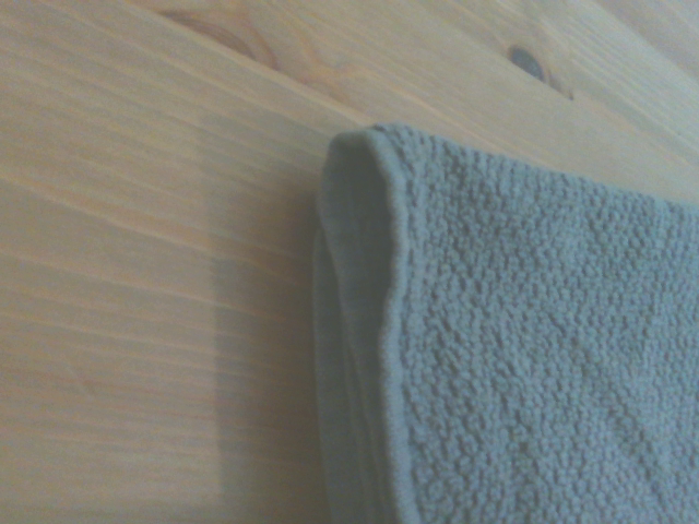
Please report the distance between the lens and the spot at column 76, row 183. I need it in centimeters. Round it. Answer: 13 centimeters
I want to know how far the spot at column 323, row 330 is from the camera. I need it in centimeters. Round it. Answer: 15 centimeters
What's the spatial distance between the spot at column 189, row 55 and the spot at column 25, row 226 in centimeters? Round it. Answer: 5 centimeters
